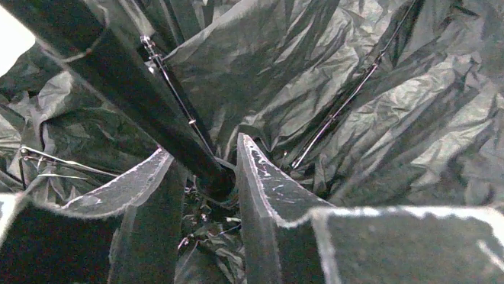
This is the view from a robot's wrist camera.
For which would a laser rangefinder at the camera measure a shorter light flight time: the shaft near (x=94, y=47) or the metal ribs near (x=347, y=101)?
Options: the shaft | the metal ribs
Answer: the shaft
If a torch held at the camera lights two identical objects, which ends up lit more weakly, the shaft near (x=94, y=47) or the metal ribs near (x=347, y=101)?
Options: the shaft | the metal ribs
Answer: the metal ribs
If the image were mistakenly rotated 180 degrees, which side of centre would the shaft near (x=94, y=47) land on, left or right?
Options: left | right
Answer: right
Between the metal ribs near (x=347, y=101) and the shaft near (x=94, y=47), which would min() with key set to pixel x return, the metal ribs near (x=347, y=101) or the shaft near (x=94, y=47)?
Options: the metal ribs | the shaft
Answer: the shaft
Would telling the robot to swing its gripper leftward in the camera frame send it away from it or toward it, with respect to the metal ribs near (x=347, y=101)?
Options: toward it | away from it
Answer: away from it
